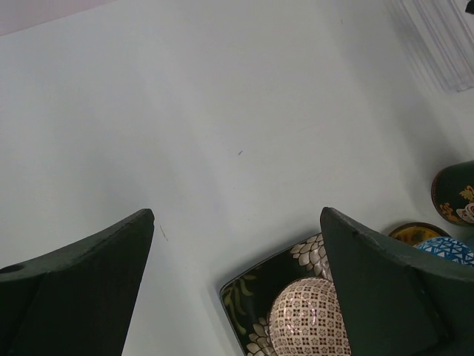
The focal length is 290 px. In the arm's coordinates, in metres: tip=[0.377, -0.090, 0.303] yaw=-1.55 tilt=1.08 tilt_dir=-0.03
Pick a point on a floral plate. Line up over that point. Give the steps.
Floral plate: at (247, 297)
Spot straight below the gripper: (224, 226)
Error right in the picture: about 0.032 m
Error up in the picture: about -0.099 m
Picture right, in the arm's axes = (cos(yaw), sin(yaw)) = (cos(-1.55), sin(-1.55)) = (0.021, -1.000)
Picture up, in the arm's axes = (-sin(yaw), cos(yaw)) = (1.000, 0.021)
Move = error right * picture right + error up * picture up = 0.032 * (0.021, -1.000) + (-0.099) * (1.000, 0.021) = (-0.098, -0.034) m
Goal = tip + move = (0.377, -0.090) + (-0.098, -0.034) = (0.279, -0.124) m
Length of the move = sqrt((-0.098)^2 + (-0.034)^2) = 0.104 m
Lined up already (within 0.02 m)? 0.104 >= 0.02, so no
